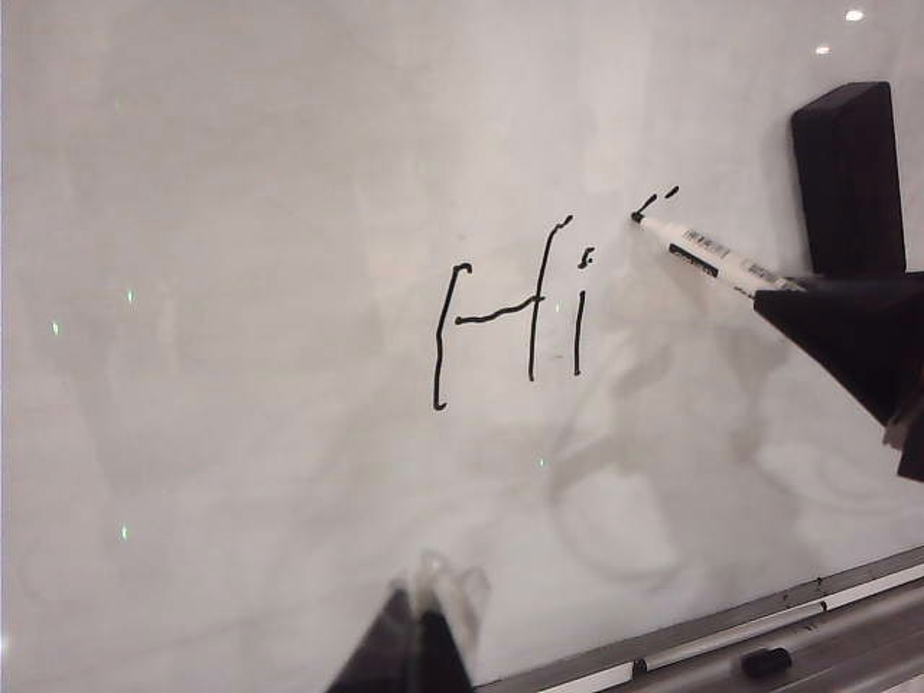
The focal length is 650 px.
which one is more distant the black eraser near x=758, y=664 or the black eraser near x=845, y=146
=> black eraser near x=758, y=664
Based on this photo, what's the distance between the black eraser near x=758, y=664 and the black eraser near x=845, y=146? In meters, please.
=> 0.361
